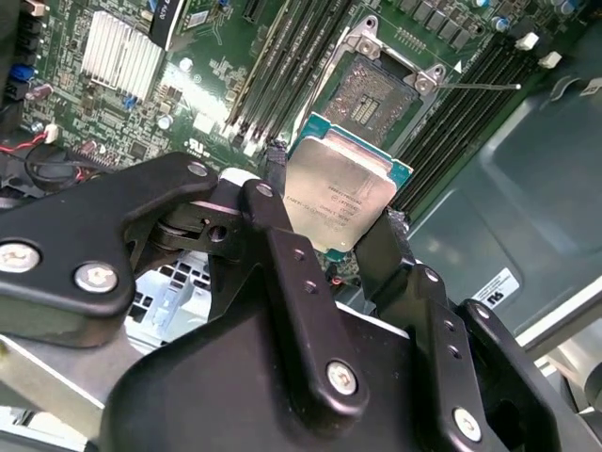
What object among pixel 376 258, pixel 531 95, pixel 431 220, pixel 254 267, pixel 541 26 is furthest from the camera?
pixel 431 220

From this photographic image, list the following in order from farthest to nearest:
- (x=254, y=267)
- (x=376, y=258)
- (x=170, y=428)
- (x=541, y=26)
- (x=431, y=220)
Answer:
(x=431, y=220) → (x=541, y=26) → (x=376, y=258) → (x=254, y=267) → (x=170, y=428)

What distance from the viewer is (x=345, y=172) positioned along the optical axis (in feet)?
0.457

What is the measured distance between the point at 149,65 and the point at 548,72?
265 millimetres

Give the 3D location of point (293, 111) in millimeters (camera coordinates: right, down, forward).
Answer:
(-4, -80, 265)

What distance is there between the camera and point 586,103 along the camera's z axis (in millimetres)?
213

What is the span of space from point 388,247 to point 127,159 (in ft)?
0.771

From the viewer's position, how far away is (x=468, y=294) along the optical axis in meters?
0.225

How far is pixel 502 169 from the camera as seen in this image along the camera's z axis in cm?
25.0

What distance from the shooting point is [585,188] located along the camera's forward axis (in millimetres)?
186

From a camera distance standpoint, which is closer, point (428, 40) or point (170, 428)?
point (170, 428)

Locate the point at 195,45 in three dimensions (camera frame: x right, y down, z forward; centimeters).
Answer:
(-6.9, -11.8, 24.5)

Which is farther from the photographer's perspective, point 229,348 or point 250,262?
point 250,262

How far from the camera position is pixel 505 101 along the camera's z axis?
0.254 meters

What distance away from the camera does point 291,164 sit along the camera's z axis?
0.451ft

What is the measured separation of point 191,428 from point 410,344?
0.057m

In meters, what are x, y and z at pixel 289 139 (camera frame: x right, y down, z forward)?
(-0.008, -0.062, 0.277)

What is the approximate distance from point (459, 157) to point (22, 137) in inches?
12.97

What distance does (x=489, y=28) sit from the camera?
9.16 inches

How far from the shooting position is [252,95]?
259mm

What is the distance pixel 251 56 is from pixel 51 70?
14.1 cm

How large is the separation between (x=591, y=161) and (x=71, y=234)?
9.12 inches

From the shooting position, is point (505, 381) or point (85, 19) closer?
point (505, 381)
